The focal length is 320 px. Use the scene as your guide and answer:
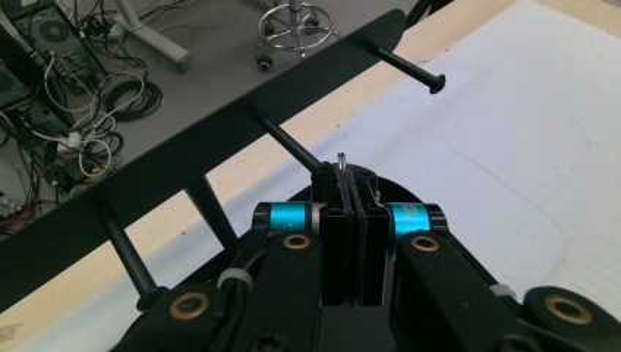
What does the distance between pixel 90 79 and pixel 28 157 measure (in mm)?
402

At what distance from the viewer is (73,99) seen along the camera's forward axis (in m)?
1.275

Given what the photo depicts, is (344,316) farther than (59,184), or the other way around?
(59,184)

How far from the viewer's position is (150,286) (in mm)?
78

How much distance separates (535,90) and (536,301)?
1.389ft

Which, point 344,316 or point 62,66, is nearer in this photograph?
point 344,316

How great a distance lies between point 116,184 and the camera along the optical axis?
4.10 inches

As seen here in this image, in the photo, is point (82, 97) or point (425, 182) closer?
point (425, 182)

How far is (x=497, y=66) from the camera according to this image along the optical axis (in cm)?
40.8

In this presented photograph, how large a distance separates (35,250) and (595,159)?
45.1 centimetres

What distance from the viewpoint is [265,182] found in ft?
1.069

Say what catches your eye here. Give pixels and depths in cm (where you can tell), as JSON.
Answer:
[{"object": "peg", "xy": [289, 144]}, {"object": "black crossbar", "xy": [220, 132], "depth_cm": 12.2}, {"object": "small metal ring", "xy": [341, 156]}]

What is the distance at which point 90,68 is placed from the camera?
1265 millimetres

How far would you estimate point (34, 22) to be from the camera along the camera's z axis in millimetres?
1082

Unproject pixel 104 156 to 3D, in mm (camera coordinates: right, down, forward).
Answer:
(-717, -65, 1105)

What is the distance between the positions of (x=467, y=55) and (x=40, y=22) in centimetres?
137.5

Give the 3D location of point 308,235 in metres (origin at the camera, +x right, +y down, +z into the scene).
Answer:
(0.000, 0.014, 0.074)

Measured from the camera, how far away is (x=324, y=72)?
5.56 inches
